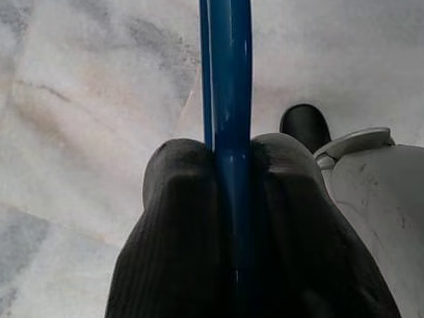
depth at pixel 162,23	60.8 cm
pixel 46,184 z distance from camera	67.1 cm
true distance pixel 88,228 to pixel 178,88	26.5 cm
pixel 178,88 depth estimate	62.2 cm
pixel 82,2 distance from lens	61.6 cm
